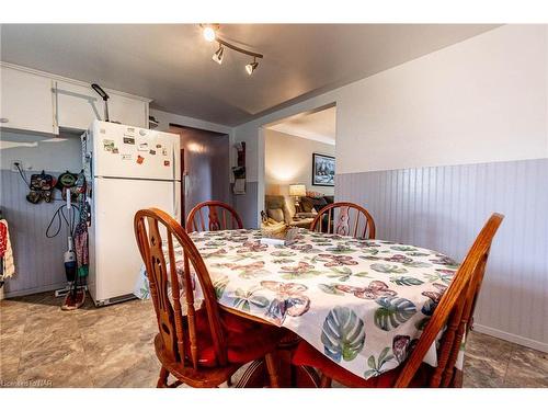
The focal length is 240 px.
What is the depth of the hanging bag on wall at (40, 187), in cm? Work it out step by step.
Edges: (42, 170), (42, 202)
Actual size ≈ 31.5 cm
Size in the image = 202 - 170 = 32 px
Distance = focal length × actual size / size in the image = 240 × 31.5 / 32 = 236.2 cm
